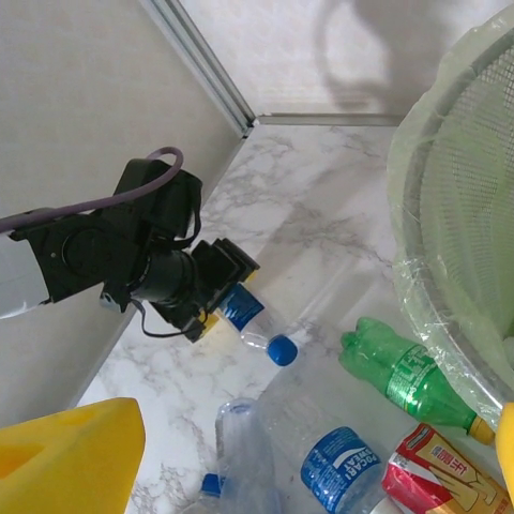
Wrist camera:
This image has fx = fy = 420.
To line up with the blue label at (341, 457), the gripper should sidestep right.
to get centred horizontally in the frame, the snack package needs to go left.
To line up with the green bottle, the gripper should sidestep right.
